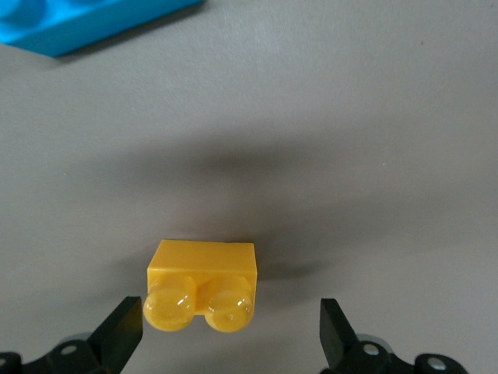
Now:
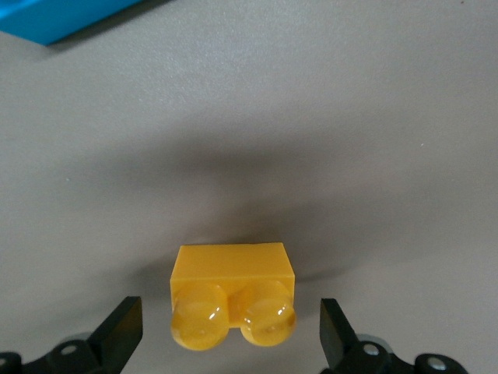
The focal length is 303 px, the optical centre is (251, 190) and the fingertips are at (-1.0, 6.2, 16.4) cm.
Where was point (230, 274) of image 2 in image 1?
[201, 267]
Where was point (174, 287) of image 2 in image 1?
[151, 276]
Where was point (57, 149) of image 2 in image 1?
[57, 147]
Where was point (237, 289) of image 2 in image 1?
[206, 281]
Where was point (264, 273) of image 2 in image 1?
[231, 268]
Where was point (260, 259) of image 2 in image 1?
[230, 256]
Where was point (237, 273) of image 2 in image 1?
[207, 267]
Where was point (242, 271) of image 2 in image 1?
[212, 266]
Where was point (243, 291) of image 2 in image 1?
[210, 283]
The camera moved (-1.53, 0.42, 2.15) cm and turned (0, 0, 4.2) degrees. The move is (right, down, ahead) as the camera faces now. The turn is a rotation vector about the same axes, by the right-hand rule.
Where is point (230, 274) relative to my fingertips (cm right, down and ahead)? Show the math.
Same point in image 1: (201, 267)
Lens distortion: small
Corrected for the turn = (201, 267) rotated by (0, 0, -4.2) degrees = (207, 270)
Shift in x = 207 - 230 = -23 px
Pixels from centre = 207 - 251 = -44 px
Depth = (focal length × move right - pixels from centre × move ahead) / shift = (303 × (-1.53) - (-44) × 2.15) / (-23) = (-463.59 - (-94.6)) / (-23) = -368.99 / (-23) = 16.0 cm
Right of the camera = (x - centre x) × depth / focal length = (230 - 251) × 16.0 / 303 = -1.1 cm
Down from the camera = (y - centre y) × depth / focal length = (274 - 190) × 16.0 / 303 = 4.4 cm
Offset = (right, down, depth) - fingertips = (-1.1, 4.4, 16.0) - (-1.0, 6.2, 16.4) = (-0.1, -1.8, -0.4) cm
Between the fingers? maybe
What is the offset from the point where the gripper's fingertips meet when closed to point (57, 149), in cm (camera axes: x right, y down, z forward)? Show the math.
Same point in image 1: (57, 147)
Lens distortion: small
Corrected for the turn = (57, 147) rotated by (0, 0, -4.2) degrees = (54, 161)
Shift in y = 161 - 149 = 12 px
Pixels from centre = 161 - 190 = -29 px
Depth = (focal length × move down - pixels from centre × move ahead) / shift = (303 × 0.42 - (-29) × 2.15) / 12 = (127.26 - (-62.35)) / 12 = 189.61 / 12 = 15.8 cm
Right of the camera ≈ -10.3 cm
Down from the camera ≈ -2.1 cm
Offset = (right, down, depth) - fingertips = (-10.3, -2.1, 15.8) - (-1.0, 6.2, 16.4) = (-9.3, -8.3, -0.6) cm
Between the fingers? no
